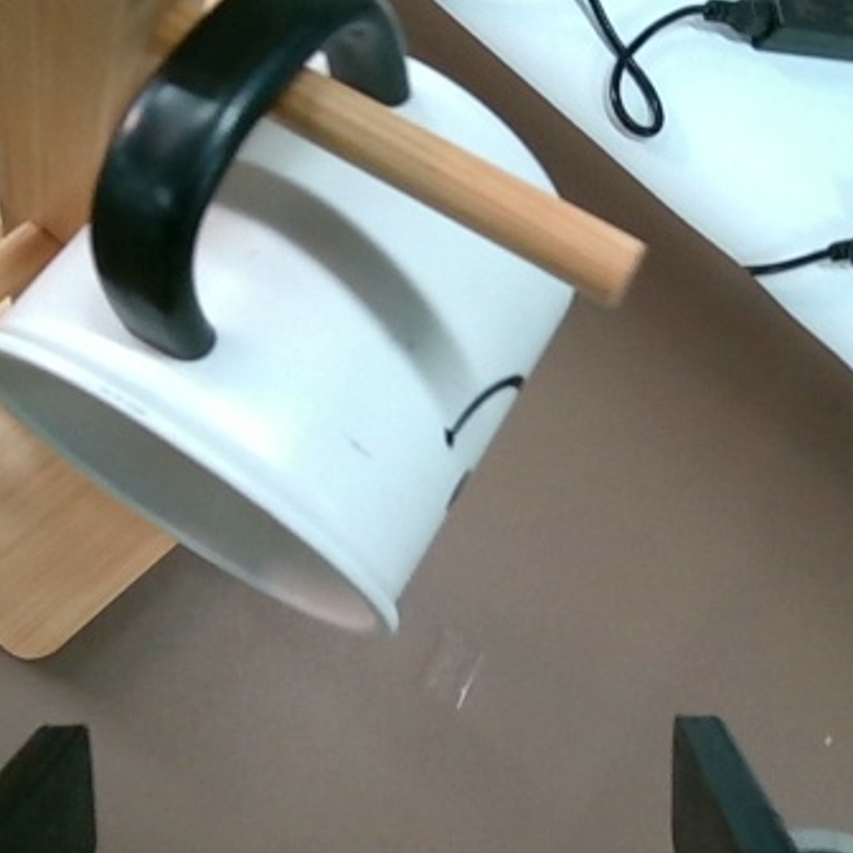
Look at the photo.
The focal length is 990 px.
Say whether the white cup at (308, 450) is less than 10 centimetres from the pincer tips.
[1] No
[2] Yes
2

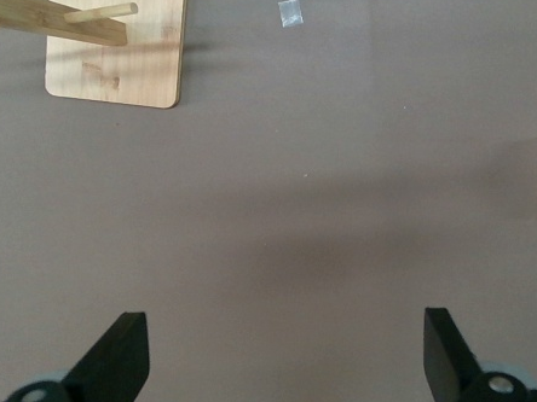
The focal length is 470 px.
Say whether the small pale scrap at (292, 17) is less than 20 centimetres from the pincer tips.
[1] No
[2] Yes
1

